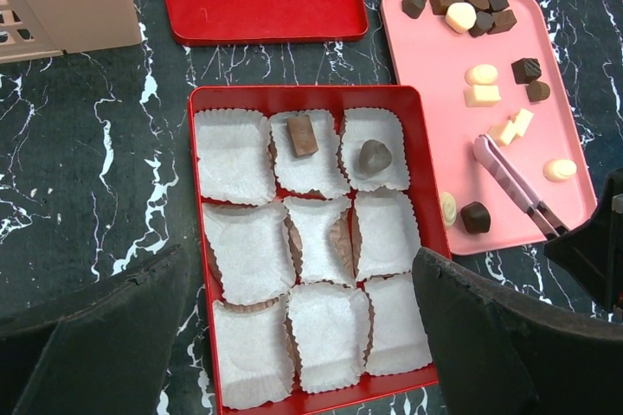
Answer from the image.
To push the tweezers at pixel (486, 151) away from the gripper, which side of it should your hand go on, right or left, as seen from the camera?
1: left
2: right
1: left

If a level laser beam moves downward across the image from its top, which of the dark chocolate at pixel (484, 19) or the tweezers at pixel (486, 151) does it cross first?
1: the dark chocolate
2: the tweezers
1: the dark chocolate

